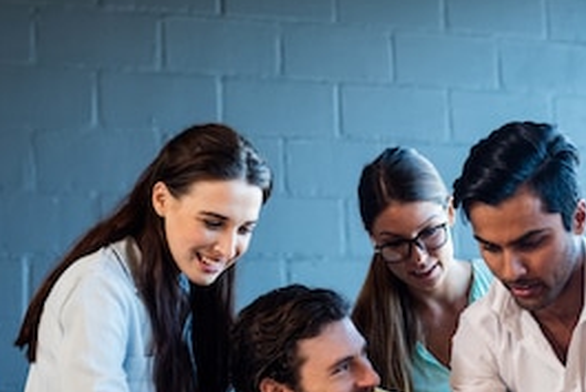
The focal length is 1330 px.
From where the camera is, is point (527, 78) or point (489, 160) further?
point (527, 78)

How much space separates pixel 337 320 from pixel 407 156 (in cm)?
40

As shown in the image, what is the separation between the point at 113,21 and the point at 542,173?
146 cm

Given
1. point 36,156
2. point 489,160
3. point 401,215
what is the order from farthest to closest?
point 36,156, point 401,215, point 489,160

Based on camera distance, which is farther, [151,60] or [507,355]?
[151,60]

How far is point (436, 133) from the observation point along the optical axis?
3384 millimetres

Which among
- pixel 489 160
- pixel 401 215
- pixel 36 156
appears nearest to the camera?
pixel 489 160

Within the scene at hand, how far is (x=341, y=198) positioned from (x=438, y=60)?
1.54 ft

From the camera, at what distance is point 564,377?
2112 millimetres

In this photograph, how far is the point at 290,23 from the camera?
11.0 feet

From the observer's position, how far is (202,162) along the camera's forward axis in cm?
222

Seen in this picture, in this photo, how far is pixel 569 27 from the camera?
3.57 m

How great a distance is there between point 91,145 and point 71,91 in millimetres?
133

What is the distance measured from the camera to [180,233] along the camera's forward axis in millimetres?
2218

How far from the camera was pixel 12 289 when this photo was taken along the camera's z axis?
3003mm

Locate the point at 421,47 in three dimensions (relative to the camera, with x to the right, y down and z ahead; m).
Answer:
(0.33, -0.38, 3.43)

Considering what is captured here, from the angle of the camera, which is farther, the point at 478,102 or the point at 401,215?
the point at 478,102

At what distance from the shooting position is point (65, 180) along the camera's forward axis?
3.09m

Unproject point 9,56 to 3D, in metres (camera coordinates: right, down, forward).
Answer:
(-0.64, -0.32, 3.13)

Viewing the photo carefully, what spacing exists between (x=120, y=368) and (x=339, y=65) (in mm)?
1452

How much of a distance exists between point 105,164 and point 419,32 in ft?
2.92

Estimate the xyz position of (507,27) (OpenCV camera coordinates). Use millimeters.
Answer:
(569, -446, 3519)

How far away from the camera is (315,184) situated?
326 centimetres
